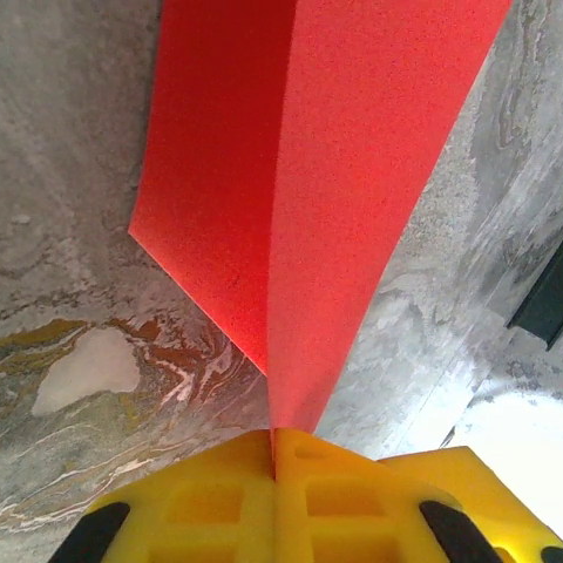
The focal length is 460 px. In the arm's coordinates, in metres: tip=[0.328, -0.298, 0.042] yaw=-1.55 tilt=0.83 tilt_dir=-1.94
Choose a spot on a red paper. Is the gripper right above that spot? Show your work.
Red paper: at (302, 117)
Going straight down, the gripper lands at: (189, 378)
Gap right in the image ≈ 0.023 m
Gap up in the image ≈ 0.058 m
Image right, in the arm's axes = (cos(yaw), sin(yaw)) = (cos(-1.55), sin(-1.55)) = (0.021, -1.000)
Image up, in the arm's axes = (-sin(yaw), cos(yaw)) = (1.000, 0.021)
Move = gap right × image right + gap up × image up = 0.023 × (0.021, -1.000) + 0.058 × (1.000, 0.021) = (0.058, -0.022) m
Target = tip + move = (0.328, -0.298) + (0.058, -0.022) = (0.386, -0.320) m
Length of the move = √(0.058² + (-0.022)²) = 0.062 m
Lined up (within 0.02 m)? 0.062 ≥ 0.02, so no
